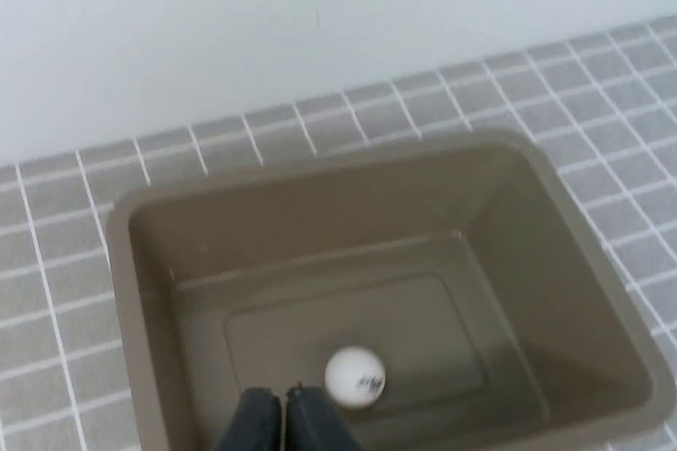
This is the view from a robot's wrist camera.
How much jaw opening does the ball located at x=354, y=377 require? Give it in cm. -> Roughly 4.2 cm.
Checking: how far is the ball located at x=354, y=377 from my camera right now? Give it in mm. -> The ball located at x=354, y=377 sits about 450 mm away.
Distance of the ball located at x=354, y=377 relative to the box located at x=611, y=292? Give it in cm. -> 17.3 cm or so.
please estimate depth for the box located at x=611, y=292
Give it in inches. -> Close to 16.7 in.
